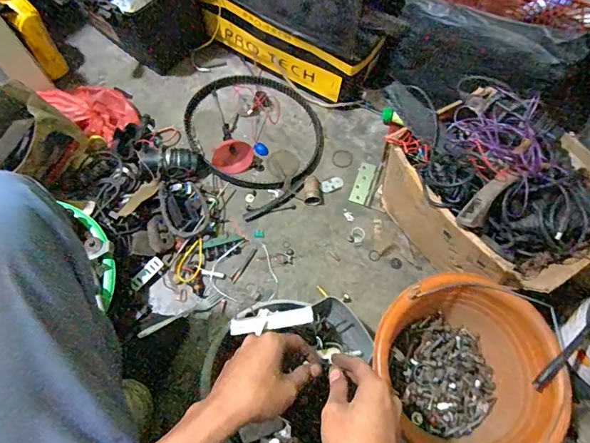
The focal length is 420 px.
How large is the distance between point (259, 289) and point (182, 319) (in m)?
0.145

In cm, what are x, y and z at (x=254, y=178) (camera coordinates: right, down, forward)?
(-8.3, -8.7, 83.2)

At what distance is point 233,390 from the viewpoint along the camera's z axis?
401 mm

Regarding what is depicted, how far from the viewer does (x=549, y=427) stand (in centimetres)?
56.5

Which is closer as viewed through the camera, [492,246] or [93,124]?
[492,246]

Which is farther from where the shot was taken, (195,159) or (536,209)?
(195,159)

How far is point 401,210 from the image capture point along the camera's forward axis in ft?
2.476

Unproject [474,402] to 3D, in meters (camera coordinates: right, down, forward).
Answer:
(0.273, 0.275, 0.665)

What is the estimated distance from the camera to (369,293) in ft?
2.493

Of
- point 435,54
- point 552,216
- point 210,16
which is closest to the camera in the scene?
point 552,216

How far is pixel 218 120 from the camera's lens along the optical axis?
2.992 ft

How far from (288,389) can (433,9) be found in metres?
0.707

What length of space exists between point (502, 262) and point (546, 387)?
185 millimetres

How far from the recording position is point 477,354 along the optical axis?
70.4 centimetres

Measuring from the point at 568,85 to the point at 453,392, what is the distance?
1.765 feet

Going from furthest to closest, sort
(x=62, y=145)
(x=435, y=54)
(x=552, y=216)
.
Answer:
(x=435, y=54)
(x=62, y=145)
(x=552, y=216)

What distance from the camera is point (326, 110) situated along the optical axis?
0.923 metres

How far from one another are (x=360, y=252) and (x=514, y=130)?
33.5 centimetres

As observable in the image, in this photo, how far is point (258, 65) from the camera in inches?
37.60

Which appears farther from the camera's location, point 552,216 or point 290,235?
point 290,235

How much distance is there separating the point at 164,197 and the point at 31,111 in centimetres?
26.5

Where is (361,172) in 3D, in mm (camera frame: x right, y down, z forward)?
(140, -103, 884)

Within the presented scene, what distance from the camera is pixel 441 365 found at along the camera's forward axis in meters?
0.672
